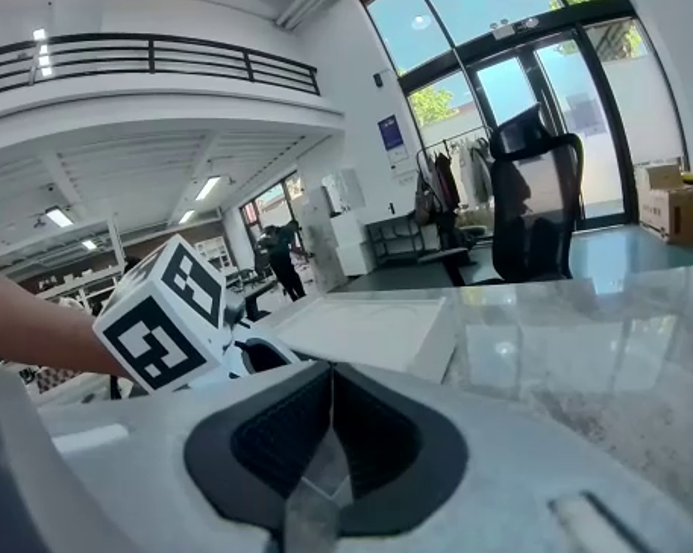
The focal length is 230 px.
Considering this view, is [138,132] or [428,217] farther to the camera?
[428,217]

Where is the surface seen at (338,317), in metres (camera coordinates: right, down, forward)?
(-0.012, 0.064, 0.356)

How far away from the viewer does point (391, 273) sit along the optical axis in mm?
3086

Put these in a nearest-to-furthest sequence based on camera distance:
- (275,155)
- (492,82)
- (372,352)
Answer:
1. (372,352)
2. (492,82)
3. (275,155)

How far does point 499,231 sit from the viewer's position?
93.8 centimetres

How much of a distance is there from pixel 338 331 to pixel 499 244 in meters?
0.991

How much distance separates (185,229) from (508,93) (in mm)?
6551

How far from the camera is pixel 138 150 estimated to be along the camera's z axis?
6.510 feet

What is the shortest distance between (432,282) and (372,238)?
1398 millimetres

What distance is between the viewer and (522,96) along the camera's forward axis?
1.893 meters

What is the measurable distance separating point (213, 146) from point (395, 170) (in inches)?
100.97

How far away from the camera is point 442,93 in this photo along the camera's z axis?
2.432 metres

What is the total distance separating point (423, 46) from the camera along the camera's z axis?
7.245ft

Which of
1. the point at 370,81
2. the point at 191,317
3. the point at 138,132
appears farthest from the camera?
the point at 370,81

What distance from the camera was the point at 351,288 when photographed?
10.037 feet

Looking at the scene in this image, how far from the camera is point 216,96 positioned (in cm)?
178.9

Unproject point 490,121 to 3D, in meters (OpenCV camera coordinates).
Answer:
(1.860, -1.915, 2.253)

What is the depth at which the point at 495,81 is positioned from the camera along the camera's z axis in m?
1.987

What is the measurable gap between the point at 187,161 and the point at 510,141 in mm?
3909

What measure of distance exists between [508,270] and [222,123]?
283.9 centimetres

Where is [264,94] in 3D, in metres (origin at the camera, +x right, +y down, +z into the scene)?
(-0.981, -2.170, 2.153)

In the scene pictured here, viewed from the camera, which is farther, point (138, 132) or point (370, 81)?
point (370, 81)

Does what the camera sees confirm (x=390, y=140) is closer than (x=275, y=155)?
Yes
